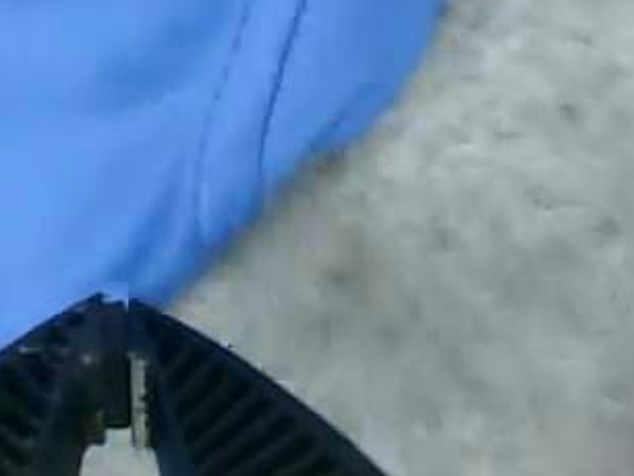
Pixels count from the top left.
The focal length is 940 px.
Question: What is the depth value of the spot at pixel (x=597, y=203)? No need to be exact.
Answer: 6 inches

Question: Okay, the spot at pixel (x=469, y=299) versus the spot at pixel (x=189, y=363): which one's closer to the camera?
Answer: The spot at pixel (x=189, y=363)

Question: Report the depth value at the spot at pixel (x=276, y=243). No need to be exact.
Answer: 6 inches

